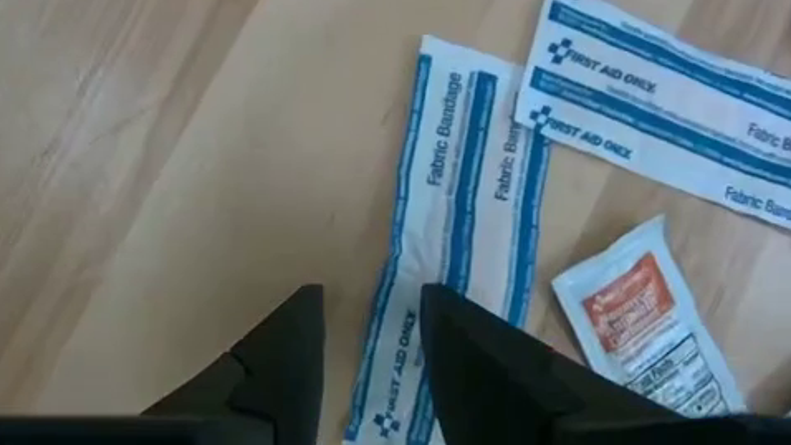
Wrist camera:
| the small red-marked packet horizontal offset from tool tip | Right: 62mm |
| up/down move to align with the small red-marked packet (tool frame) | Down: 9mm |
| the small red-marked packet distance along gripper axis | 12mm |
